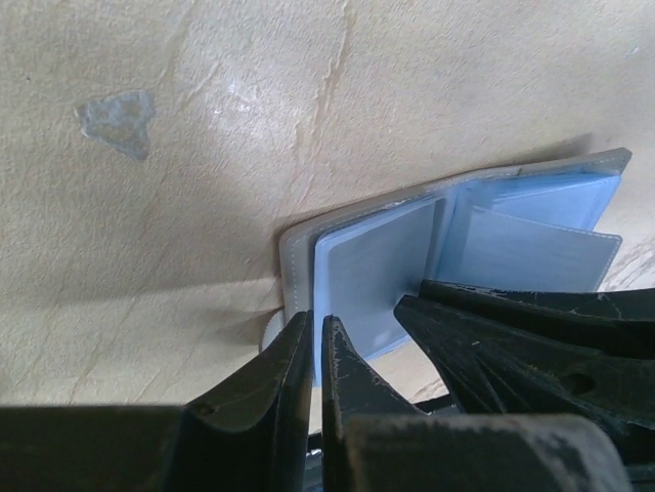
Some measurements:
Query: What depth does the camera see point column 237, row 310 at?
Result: It's 0.162 m away.
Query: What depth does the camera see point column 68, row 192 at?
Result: It's 0.108 m away.
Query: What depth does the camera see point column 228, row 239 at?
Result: It's 0.139 m away.
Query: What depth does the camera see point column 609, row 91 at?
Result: It's 0.180 m away.
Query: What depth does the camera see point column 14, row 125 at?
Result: It's 0.094 m away.
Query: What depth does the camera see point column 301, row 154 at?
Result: It's 0.131 m away.
